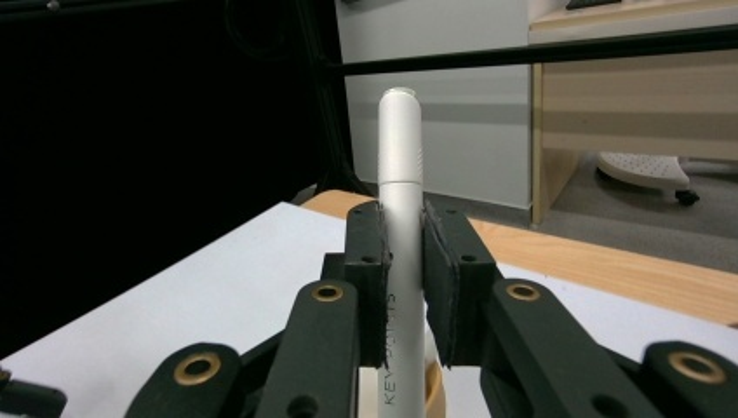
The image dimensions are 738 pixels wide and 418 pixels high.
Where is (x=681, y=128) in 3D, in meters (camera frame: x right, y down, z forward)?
(0.898, -0.231, 1.077)

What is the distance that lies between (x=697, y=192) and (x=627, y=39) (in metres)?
1.032

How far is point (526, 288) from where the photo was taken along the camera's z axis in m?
0.071

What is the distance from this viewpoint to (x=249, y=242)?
0.507 m

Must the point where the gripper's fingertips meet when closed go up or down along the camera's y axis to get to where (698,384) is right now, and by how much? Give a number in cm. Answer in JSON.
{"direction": "down", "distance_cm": 1.7}

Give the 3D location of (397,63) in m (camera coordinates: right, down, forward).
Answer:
(0.090, -0.446, 1.163)

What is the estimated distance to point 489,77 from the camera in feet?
4.294

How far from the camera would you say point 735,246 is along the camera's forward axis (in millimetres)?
1178

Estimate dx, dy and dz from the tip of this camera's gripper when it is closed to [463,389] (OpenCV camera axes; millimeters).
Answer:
(58, 120, 152)

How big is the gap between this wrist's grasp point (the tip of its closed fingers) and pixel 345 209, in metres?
0.468

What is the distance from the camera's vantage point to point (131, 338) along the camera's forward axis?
0.379 meters

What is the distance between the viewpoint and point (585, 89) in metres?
1.171

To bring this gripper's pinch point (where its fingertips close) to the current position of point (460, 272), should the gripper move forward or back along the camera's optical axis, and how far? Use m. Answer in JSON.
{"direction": "back", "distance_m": 0.038}

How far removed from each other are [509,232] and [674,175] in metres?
1.387

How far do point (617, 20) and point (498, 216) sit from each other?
77.6 centimetres

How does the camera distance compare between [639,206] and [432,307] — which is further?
[639,206]

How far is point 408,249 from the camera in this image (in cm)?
9.7

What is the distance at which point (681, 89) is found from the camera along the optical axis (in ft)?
3.402

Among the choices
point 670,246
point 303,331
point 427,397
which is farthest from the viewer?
point 670,246

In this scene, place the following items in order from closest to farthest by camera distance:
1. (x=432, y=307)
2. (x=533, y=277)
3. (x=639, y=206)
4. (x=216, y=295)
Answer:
(x=432, y=307) < (x=533, y=277) < (x=216, y=295) < (x=639, y=206)

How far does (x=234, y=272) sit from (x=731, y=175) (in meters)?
1.967

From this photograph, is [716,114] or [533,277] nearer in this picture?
[533,277]

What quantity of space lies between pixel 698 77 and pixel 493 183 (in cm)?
67.5

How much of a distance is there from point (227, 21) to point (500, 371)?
4.581ft

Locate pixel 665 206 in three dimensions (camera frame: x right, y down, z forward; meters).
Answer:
(1.126, -0.008, 1.421)

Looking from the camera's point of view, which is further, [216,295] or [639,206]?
[639,206]

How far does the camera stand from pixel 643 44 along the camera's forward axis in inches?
31.04
